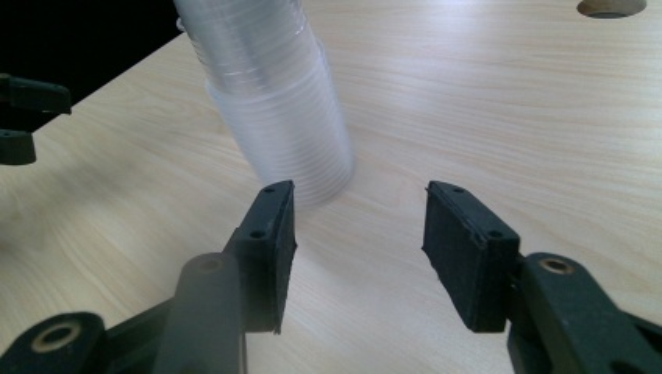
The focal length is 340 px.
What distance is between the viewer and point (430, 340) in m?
0.162

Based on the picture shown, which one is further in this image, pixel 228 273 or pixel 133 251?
pixel 133 251

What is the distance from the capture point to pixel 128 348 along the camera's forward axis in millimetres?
60

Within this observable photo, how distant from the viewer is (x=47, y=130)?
43.8cm

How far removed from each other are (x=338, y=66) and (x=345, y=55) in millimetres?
21

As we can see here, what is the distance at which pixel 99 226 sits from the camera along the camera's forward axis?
282mm

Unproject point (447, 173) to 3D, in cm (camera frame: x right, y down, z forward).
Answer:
(7.8, -0.9, 22.5)

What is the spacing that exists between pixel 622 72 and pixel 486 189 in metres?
0.148

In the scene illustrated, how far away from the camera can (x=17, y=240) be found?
297mm

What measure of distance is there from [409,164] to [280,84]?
0.112m

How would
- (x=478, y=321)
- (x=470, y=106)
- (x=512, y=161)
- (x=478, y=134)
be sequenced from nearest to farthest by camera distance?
(x=478, y=321)
(x=512, y=161)
(x=478, y=134)
(x=470, y=106)

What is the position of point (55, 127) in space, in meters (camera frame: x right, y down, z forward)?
(-0.359, -0.078, 0.439)

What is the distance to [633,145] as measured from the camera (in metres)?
0.204

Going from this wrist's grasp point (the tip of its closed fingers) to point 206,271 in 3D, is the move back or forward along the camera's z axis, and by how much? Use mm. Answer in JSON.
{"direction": "back", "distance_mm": 46}

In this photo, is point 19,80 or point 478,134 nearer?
point 478,134

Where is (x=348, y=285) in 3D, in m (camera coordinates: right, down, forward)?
(0.010, 0.056, 0.192)

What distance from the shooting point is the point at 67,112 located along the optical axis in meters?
0.298

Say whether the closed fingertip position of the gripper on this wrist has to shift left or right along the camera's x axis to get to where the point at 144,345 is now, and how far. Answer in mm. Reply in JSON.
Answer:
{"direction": "left", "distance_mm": 43}

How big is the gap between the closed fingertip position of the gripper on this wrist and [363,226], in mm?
105

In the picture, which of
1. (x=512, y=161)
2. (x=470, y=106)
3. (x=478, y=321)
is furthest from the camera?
(x=470, y=106)

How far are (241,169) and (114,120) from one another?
0.756 feet

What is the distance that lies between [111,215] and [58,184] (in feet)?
0.356

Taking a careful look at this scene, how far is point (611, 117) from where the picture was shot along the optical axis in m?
0.222

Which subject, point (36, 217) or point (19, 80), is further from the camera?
point (36, 217)

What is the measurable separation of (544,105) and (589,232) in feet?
0.359

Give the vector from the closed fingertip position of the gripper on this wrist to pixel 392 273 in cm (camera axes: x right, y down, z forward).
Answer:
(2.6, 4.2, 7.7)

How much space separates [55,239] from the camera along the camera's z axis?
286mm
